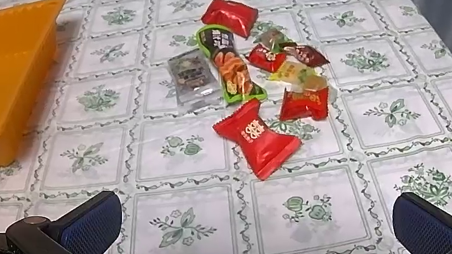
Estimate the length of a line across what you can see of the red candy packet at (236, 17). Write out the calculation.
Actual size ≈ 6.4 cm
Edges: (207, 8), (253, 23)
Size in pixels = sqrt((253 - 207)^2 + (23 - 8)^2) = 48 px
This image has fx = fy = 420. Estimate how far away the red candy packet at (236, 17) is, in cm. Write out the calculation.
Depth = focal length * actual size / size in pixels = 420 * 6.4 / 48 = 56.0 cm
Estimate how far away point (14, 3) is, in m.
0.659
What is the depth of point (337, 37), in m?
0.497
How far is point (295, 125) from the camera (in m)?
0.397
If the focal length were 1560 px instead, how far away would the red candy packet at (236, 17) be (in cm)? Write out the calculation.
Depth = focal length * actual size / size in pixels = 1560 * 6.4 / 48 = 208.0 cm
